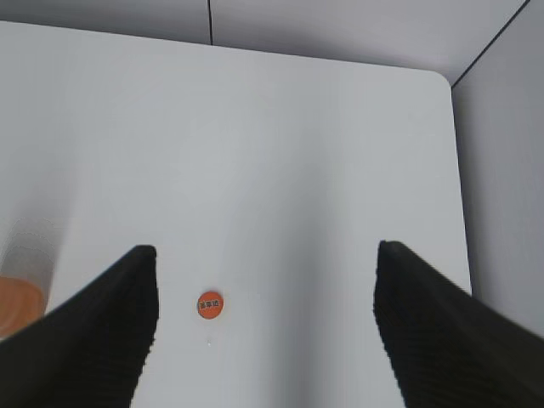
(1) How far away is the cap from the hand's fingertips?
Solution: About 388 millimetres
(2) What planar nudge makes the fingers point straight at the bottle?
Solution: Left 256 millimetres, down 217 millimetres
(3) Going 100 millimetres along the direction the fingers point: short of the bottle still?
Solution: Yep
